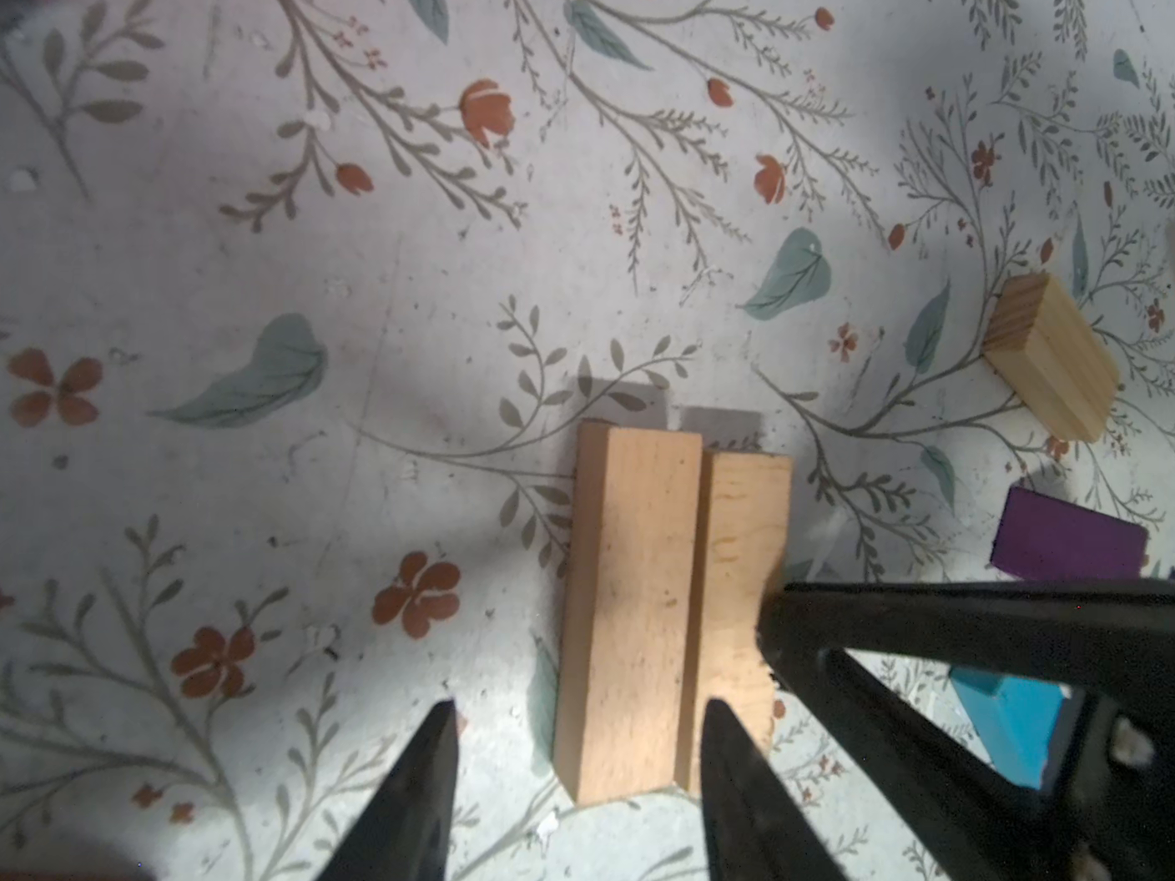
Q: right or left: where does the blue block at [1013, 707] have to go to get to the narrow wood block at [635, 515]?
A: Left.
Q: compared to the narrow wood block at [635, 515], is the blue block at [1013, 707] closer to or farther from the camera?
A: Farther.
Q: width of the narrow wood block at [635, 515] less than 40 mm? (yes/no)
A: Yes.
Q: The blue block at [1013, 707] is the destination. Which way should the tan wood block at [746, 484] be pushed: left or right?
A: Right.
